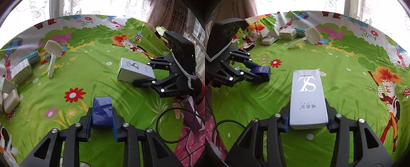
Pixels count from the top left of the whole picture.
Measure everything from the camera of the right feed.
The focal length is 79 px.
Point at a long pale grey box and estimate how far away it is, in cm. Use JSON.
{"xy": [308, 95], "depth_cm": 9.6}
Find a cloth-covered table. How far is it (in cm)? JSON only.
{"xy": [346, 83], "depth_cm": 15.5}
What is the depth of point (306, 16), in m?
0.34
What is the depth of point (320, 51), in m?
0.24
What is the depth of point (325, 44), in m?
0.27
